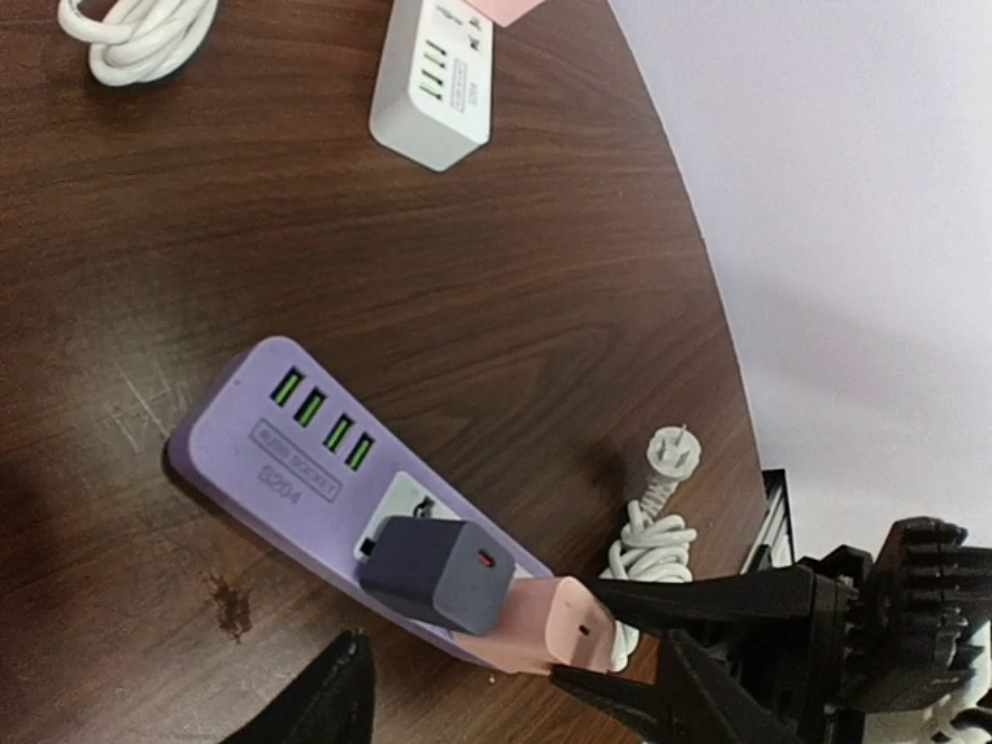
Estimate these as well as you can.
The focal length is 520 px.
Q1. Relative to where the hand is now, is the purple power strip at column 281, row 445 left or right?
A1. With respect to the fingers, the purple power strip is located on the left.

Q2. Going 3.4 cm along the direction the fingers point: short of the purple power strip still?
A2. Yep.

